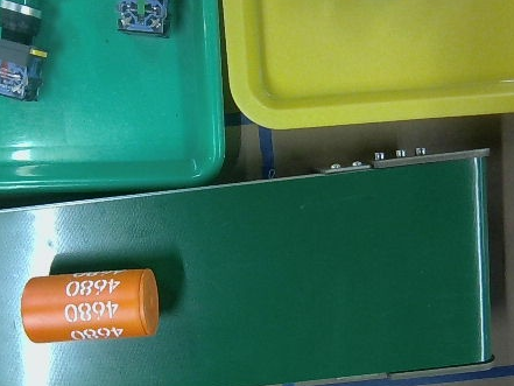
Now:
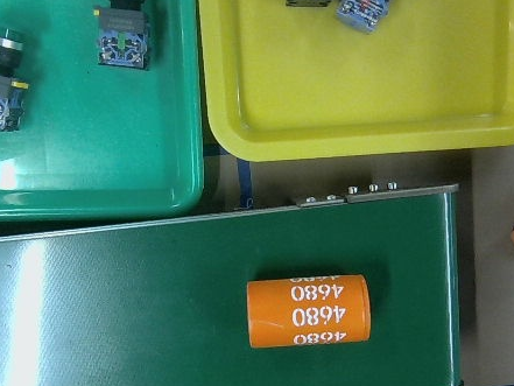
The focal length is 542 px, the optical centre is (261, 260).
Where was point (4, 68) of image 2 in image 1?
[22, 35]
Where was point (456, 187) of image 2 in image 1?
[487, 151]
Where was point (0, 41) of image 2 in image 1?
[19, 8]
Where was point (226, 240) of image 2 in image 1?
[249, 208]
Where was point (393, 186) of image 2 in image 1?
[421, 151]
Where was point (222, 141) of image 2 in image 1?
[243, 108]
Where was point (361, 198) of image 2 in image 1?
[389, 164]
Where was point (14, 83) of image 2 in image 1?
[33, 51]
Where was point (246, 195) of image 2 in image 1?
[268, 166]
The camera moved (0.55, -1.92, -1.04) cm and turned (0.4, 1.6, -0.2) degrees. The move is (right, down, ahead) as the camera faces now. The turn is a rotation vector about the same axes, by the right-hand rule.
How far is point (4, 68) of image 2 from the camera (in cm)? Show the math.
In image 1: (22, 35)
Lens distortion: small
Corrected for the turn = (22, 35) rotated by (-0.4, -1.6, 0.2) degrees = (5, 36)
Disparity in y = 36 - 68 = -32 px
Pixels from centre = 36 - 260 = -224 px
Depth = (focal length * move down - pixels from centre * move ahead) / disparity = (542 * (-1.92) - (-224) * (-1.04)) / (-32) = (-1040.64 - 232.96) / (-32) = -1273.6 / (-32) = 39.8 cm
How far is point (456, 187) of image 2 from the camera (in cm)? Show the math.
In image 1: (487, 151)
Lens distortion: small
Corrected for the turn = (487, 151) rotated by (-0.4, -1.6, 0.2) degrees = (470, 157)
Disparity in y = 157 - 187 = -30 px
Pixels from centre = 157 - 260 = -103 px
Depth = (focal length * move down - pixels from centre * move ahead) / disparity = (542 * (-1.92) - (-103) * (-1.04)) / (-30) = (-1040.64 - 107.12) / (-30) = -1147.76 / (-30) = 38.3 cm
